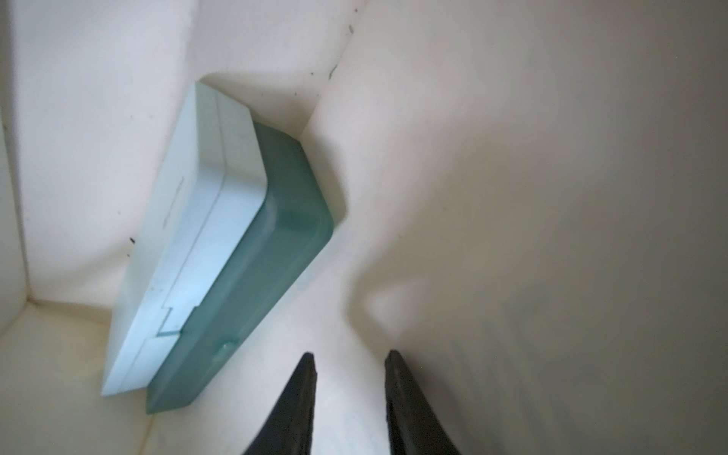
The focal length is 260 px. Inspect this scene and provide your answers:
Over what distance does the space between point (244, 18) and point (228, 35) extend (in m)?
0.011

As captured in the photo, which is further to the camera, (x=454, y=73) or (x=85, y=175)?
(x=85, y=175)

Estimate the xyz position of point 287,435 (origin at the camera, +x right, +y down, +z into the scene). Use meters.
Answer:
(-0.016, 0.047, 0.061)

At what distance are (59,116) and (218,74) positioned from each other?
74 mm

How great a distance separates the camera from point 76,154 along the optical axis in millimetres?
132

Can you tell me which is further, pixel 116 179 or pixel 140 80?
pixel 116 179

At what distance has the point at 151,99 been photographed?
0.125 metres

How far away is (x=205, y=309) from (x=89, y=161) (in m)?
0.097

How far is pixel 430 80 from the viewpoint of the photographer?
0.091 meters

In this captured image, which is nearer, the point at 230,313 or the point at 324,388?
the point at 324,388

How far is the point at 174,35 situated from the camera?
0.359 feet

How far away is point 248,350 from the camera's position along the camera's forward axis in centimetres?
17.0

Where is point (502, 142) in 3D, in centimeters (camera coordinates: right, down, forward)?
(4.5, -2.3, 7.7)

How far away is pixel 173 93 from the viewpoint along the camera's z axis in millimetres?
126

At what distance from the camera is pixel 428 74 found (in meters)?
0.091

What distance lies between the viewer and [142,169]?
0.148m

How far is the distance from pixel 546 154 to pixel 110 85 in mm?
176
